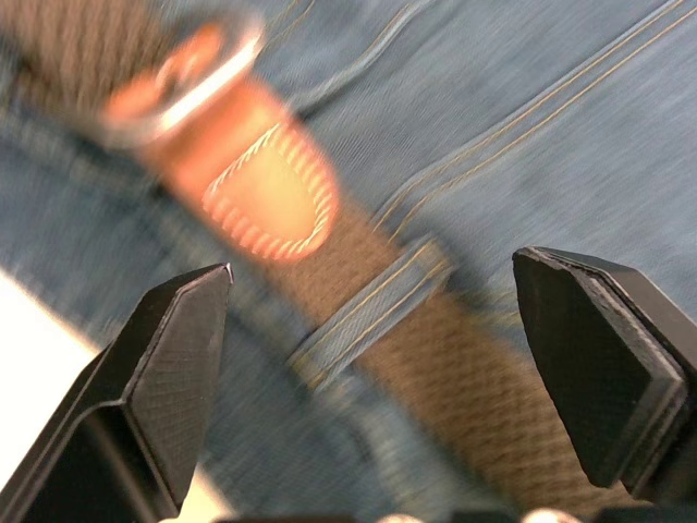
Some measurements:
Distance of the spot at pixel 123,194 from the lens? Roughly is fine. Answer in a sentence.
The camera sees the spot at pixel 123,194 at a depth of 0.13 m.
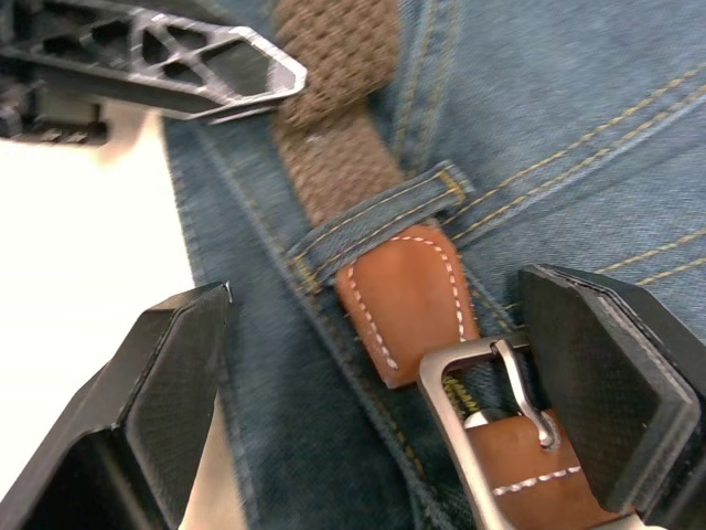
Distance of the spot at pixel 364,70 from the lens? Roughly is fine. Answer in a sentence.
The camera sees the spot at pixel 364,70 at a depth of 0.11 m.
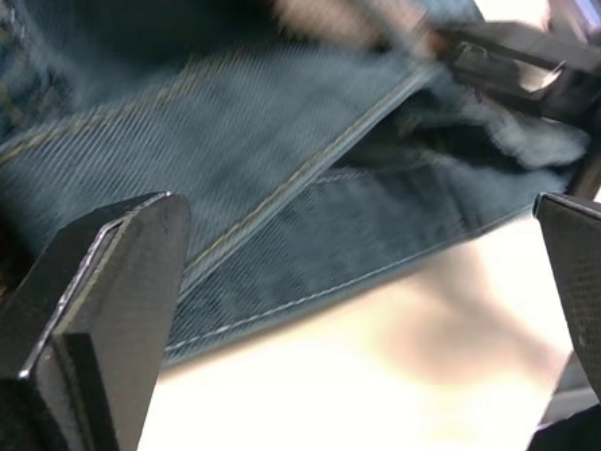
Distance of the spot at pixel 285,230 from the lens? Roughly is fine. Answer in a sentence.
The camera sees the spot at pixel 285,230 at a depth of 0.16 m.
